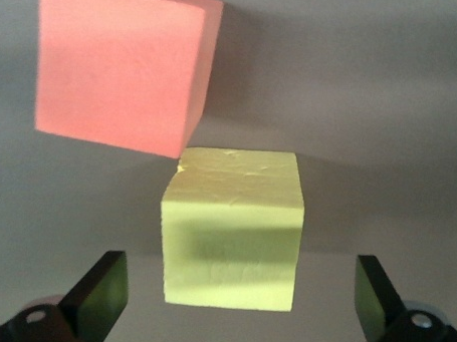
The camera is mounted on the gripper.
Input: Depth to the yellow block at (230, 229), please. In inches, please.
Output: 6.6
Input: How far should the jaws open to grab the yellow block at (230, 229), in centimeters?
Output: 6.1
